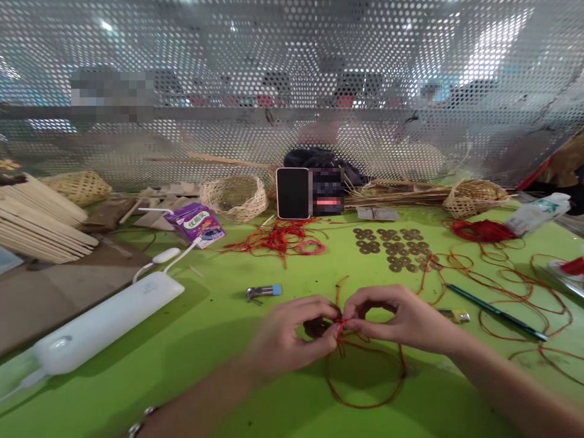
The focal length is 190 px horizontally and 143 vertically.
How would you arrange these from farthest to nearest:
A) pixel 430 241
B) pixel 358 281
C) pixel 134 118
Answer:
1. pixel 134 118
2. pixel 430 241
3. pixel 358 281

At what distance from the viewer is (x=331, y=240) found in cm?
41.2

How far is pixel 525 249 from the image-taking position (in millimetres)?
331

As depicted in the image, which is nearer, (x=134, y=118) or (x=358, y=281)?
(x=358, y=281)

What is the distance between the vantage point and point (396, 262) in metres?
0.35

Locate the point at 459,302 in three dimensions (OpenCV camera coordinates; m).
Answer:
(0.263, 0.175, 0.263)

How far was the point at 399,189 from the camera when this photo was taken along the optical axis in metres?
0.53

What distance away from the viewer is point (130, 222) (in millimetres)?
545

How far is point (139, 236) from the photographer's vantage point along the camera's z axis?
502 millimetres

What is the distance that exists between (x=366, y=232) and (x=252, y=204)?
0.891ft

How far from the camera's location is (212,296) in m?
0.34

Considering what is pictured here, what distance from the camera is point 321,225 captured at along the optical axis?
0.46 m

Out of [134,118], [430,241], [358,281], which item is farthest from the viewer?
[134,118]

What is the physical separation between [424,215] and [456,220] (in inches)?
3.05

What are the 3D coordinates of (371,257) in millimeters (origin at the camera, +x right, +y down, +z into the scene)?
(158, 101, 361)

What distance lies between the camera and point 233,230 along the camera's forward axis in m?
0.48

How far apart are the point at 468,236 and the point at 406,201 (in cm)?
18.0

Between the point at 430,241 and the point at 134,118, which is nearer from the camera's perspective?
the point at 430,241

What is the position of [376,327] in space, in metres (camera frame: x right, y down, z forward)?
(0.082, 0.139, 0.175)

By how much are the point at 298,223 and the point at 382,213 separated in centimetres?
21.3

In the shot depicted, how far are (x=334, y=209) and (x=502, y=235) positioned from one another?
37.2cm

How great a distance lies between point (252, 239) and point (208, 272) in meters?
0.12
